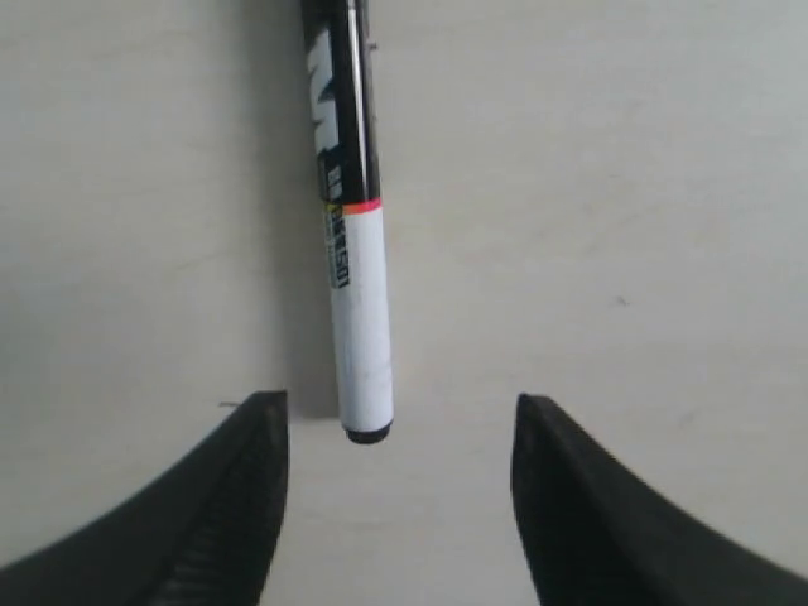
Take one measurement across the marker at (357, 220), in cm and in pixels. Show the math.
True size ~ 1.4 cm
Edge pixels: (324, 223), (381, 219)
Apparent size = sqrt((381 - 324)**2 + (223 - 219)**2) = 57 px
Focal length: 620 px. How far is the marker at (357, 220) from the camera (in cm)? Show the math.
Depth = focal length * true size / apparent size = 620 * 1.4 / 57 = 15.2 cm
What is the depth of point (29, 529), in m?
0.186
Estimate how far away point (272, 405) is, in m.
0.106
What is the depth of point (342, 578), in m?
0.209
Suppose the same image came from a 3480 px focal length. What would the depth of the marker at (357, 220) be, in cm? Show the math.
Depth = focal length * true size / apparent size = 3480 * 1.4 / 57 = 85.5 cm
